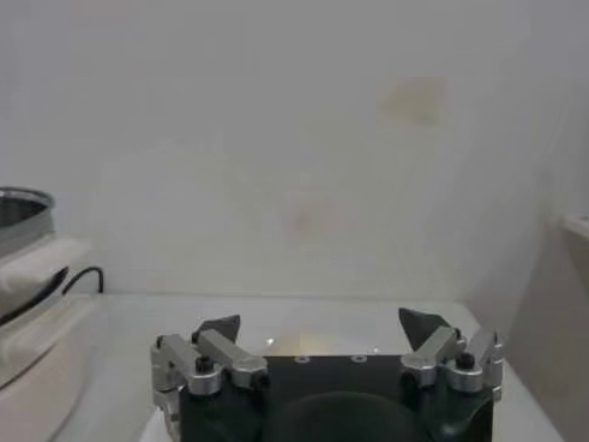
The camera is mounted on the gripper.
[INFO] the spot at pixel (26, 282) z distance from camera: 12.9 inches
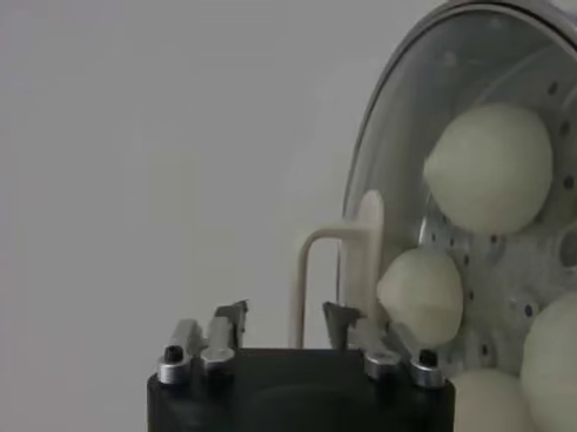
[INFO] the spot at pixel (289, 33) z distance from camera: 18.8 inches
